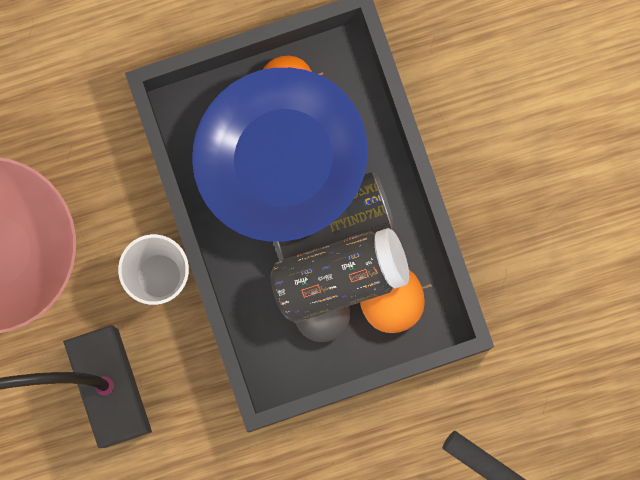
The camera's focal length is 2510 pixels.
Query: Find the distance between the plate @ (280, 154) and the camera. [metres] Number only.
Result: 2.52
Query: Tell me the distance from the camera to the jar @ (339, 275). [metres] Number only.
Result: 2.45
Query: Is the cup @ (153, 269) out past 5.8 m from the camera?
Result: No.
